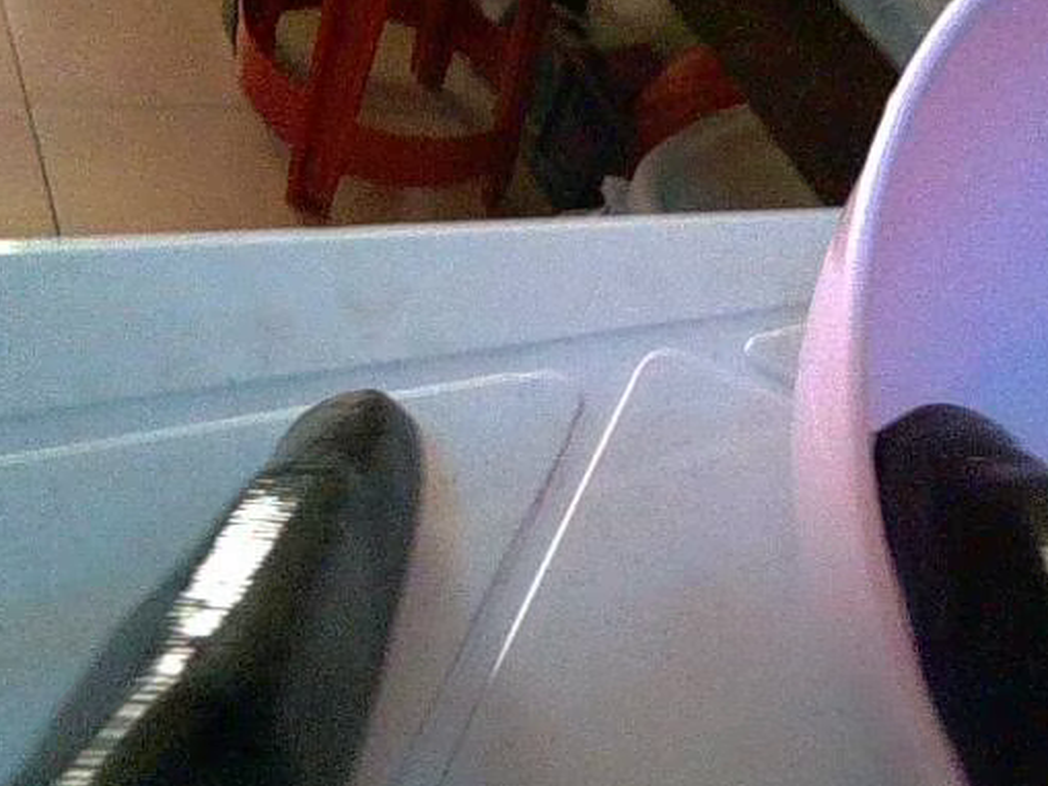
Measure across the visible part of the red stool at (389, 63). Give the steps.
True size ≈ 34.1 cm
Endpoints: (239, 63), (534, 63)
Size in the image = 534 − 239 = 295 px
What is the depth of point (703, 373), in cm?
15.3
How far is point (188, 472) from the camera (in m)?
0.097
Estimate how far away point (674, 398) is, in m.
0.145
